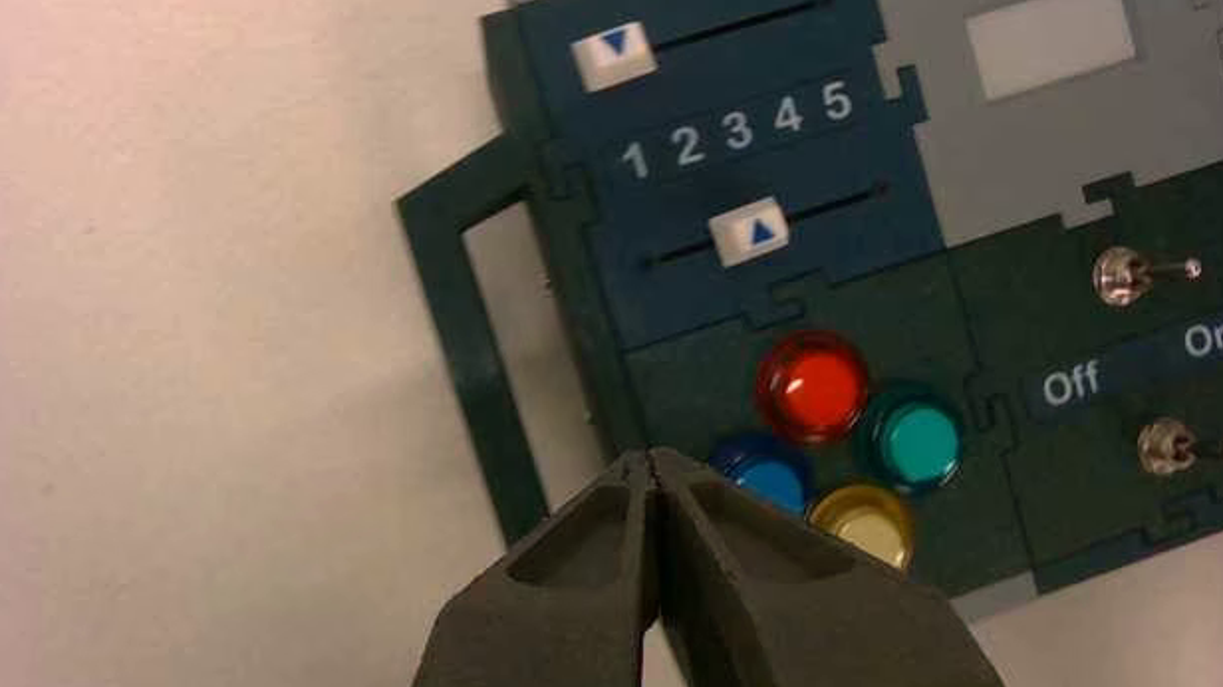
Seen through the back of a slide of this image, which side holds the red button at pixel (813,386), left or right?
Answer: left
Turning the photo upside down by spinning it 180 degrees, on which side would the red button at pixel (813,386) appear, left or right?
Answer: left
